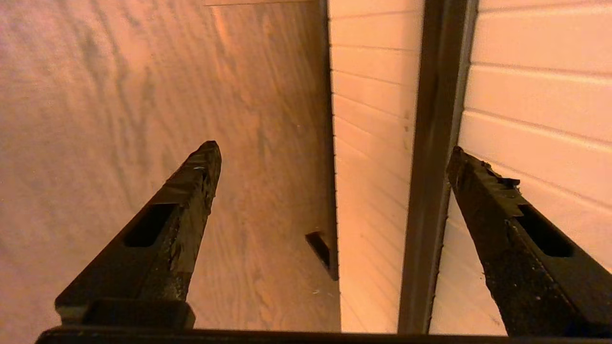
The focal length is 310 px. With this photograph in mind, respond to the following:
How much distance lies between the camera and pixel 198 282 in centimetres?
45.2

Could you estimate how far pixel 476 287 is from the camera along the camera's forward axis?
168 millimetres

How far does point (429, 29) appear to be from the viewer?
0.148 meters

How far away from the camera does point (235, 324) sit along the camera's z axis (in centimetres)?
51.3

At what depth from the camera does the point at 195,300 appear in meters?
0.462

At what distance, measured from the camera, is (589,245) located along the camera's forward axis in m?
0.112
